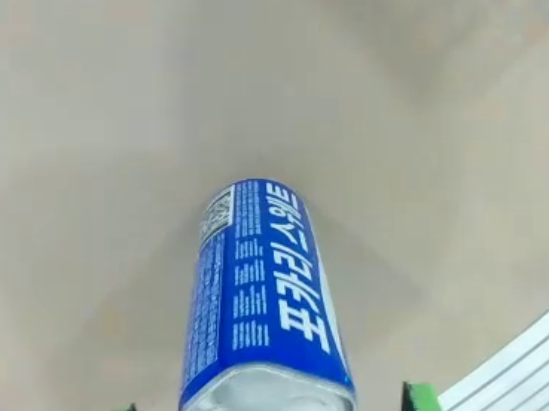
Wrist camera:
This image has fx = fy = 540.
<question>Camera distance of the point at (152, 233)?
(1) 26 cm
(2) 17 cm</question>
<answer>1</answer>
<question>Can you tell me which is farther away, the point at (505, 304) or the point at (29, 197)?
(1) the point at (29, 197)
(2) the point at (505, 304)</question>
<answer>2</answer>
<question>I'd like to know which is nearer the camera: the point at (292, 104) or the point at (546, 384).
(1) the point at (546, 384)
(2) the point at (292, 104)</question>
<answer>2</answer>
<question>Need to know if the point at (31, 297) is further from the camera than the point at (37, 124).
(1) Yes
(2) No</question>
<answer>1</answer>
